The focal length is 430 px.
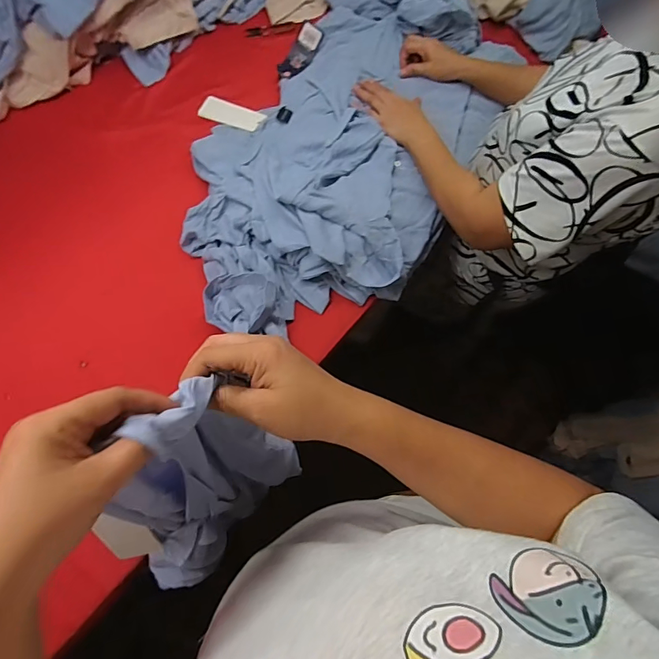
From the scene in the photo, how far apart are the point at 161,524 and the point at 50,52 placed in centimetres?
77.4

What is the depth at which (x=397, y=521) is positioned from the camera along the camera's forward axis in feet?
1.357

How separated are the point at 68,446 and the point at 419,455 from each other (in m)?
0.250

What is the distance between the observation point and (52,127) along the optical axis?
757mm

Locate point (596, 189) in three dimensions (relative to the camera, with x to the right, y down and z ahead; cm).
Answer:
(28.9, -15.1, 46.0)

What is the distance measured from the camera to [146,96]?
79.0 centimetres

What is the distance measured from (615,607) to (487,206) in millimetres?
517

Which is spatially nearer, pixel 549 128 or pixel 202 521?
pixel 202 521

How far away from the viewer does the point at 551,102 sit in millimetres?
534

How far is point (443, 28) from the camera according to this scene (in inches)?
31.29

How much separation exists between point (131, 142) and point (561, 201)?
715mm

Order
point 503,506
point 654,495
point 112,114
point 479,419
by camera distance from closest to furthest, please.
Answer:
point 503,506 → point 112,114 → point 654,495 → point 479,419

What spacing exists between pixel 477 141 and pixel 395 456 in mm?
656

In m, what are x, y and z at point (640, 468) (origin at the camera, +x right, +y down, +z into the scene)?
(0.662, 0.297, 0.905)

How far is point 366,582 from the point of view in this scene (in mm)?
256

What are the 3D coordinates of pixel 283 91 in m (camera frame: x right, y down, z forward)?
(-0.084, -0.434, 0.775)

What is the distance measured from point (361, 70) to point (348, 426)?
0.729 metres

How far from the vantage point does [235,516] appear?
0.560 m

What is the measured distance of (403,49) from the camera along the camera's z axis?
0.816m

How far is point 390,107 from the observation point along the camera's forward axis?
75.6 cm

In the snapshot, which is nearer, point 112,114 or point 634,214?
point 634,214

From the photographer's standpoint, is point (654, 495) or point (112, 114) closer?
point (112, 114)

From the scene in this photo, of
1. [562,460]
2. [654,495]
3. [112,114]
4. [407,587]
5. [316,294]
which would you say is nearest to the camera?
[407,587]
